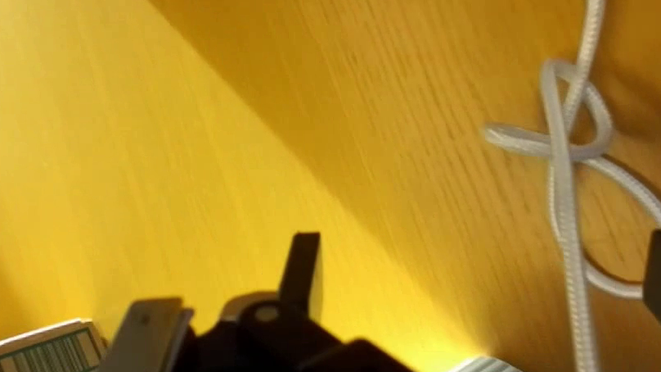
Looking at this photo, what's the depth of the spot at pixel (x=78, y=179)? About 22.1 inches from the camera.
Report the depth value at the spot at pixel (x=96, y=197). Around 21.3 inches.
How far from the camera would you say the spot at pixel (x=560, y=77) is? About 10.0 inches.
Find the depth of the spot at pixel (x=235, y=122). Close to 16.0 inches.
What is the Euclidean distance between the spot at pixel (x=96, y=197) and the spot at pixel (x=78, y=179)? Roughly 1.3 inches.
